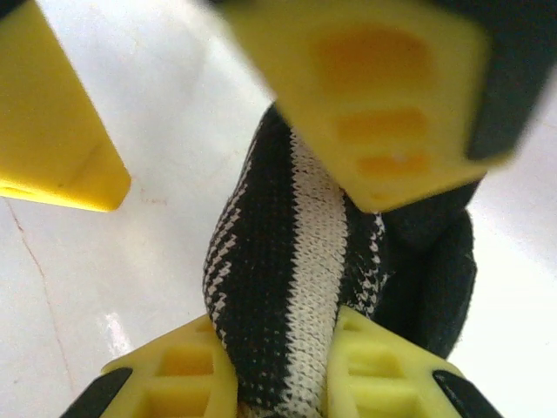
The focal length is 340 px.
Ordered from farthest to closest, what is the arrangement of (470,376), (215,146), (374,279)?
(215,146)
(374,279)
(470,376)

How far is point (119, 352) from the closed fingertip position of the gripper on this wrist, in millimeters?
63

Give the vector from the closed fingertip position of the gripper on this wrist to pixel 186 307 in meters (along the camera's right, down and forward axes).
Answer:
(-0.034, 0.002, 0.028)

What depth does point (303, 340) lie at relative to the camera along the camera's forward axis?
6.3 centimetres

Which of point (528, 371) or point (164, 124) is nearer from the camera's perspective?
point (528, 371)

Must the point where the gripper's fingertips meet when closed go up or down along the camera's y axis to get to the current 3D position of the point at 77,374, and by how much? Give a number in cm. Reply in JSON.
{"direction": "down", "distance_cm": 2.4}

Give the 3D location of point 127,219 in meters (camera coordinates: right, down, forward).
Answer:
(-0.060, 0.004, 0.137)

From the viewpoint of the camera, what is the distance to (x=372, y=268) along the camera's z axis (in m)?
0.085

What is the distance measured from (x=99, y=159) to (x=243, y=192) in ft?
0.203

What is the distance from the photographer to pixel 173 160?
146 mm

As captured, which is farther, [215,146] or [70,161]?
[215,146]

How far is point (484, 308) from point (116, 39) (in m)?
0.207

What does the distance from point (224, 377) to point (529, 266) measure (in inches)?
4.29

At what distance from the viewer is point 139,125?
155mm

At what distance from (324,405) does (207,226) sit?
0.085 metres

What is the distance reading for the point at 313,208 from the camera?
72mm

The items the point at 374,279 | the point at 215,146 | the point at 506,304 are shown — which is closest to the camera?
the point at 374,279

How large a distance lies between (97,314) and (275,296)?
0.090 metres

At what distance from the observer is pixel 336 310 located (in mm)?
72

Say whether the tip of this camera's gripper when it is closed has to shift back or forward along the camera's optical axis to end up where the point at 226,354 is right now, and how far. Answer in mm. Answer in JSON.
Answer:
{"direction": "back", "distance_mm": 25}

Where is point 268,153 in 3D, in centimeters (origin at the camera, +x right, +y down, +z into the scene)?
(-0.2, -1.3, 8.2)

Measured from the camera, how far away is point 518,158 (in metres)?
0.131

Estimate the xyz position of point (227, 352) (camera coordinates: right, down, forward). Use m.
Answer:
(-0.010, 0.028, 0.067)

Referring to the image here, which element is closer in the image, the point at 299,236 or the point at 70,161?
the point at 299,236

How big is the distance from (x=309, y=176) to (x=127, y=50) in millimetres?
149

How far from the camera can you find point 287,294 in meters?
0.066

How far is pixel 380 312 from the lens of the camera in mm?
96
